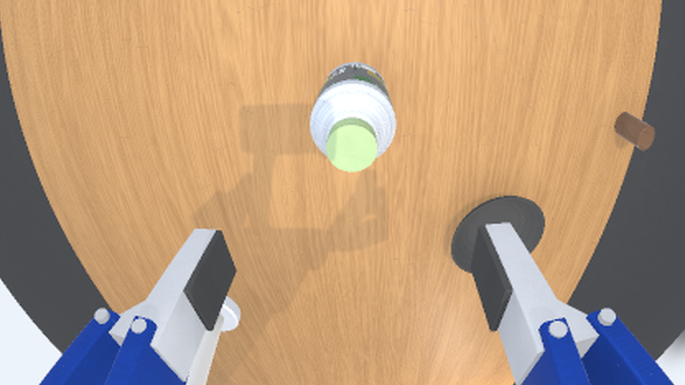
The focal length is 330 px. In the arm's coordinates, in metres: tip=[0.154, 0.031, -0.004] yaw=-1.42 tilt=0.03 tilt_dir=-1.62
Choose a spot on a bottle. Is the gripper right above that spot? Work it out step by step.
Bottle: pixel (354, 111)
Where the gripper would land: (352, 141)
Gap right in the image ≈ 0.002 m
Gap up in the image ≈ 0.012 m
Image right, in the arm's axes = (cos(yaw), sin(yaw)) = (cos(-1.42), sin(-1.42)) = (0.150, -0.989)
Image up, in the arm's axes = (-sin(yaw), cos(yaw)) = (0.989, 0.150)
Move = gap right × image right + gap up × image up = 0.002 × (0.150, -0.989) + 0.012 × (0.989, 0.150) = (0.012, 0.000) m
New position = tip + move = (0.154, 0.031) + (0.012, 0.000) = (0.166, 0.031) m
Length of the move = √(0.012² + 0.000²) = 0.012 m
Lined up (within 0.02 m)? 0.012 < 0.02, so yes
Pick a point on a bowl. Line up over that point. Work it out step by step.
Bowl: pixel (498, 213)
Where the gripper would land: (352, 141)
Gap right in the image ≈ 0.162 m
Gap up in the image ≈ -0.152 m
Image right, in the arm's axes = (cos(yaw), sin(yaw)) = (cos(-1.42), sin(-1.42)) = (0.150, -0.989)
Image up, in the arm's axes = (-sin(yaw), cos(yaw)) = (0.989, 0.150)
Move = gap right × image right + gap up × image up = 0.162 × (0.150, -0.989) + (-0.152) × (0.989, 0.150) = (-0.126, -0.183) m
New position = tip + move = (0.154, 0.031) + (-0.126, -0.183) = (0.028, -0.152) m
Length of the move = √((-0.126)² + (-0.183)²) = 0.222 m
Already lined up (within 0.02 m)? 0.222 ≥ 0.02, so no
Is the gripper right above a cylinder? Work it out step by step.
Cylinder: pixel (634, 130)
Where the gripper would land: (352, 141)
Gap right in the image ≈ 0.314 m
Gap up in the image ≈ -0.033 m (measured in the arm's xy plane; from this camera angle, the point appears above the landing spot)
Image right, in the arm's axes = (cos(yaw), sin(yaw)) = (cos(-1.42), sin(-1.42)) = (0.150, -0.989)
Image up, in the arm's axes = (-sin(yaw), cos(yaw)) = (0.989, 0.150)
Move = gap right × image right + gap up × image up = 0.314 × (0.150, -0.989) + (-0.033) × (0.989, 0.150) = (0.014, -0.315) m
New position = tip + move = (0.154, 0.031) + (0.014, -0.315) = (0.168, -0.284) m
Length of the move = √(0.014² + (-0.315)²) = 0.315 m
Lined up (within 0.02 m)? 0.315 ≥ 0.02, so no
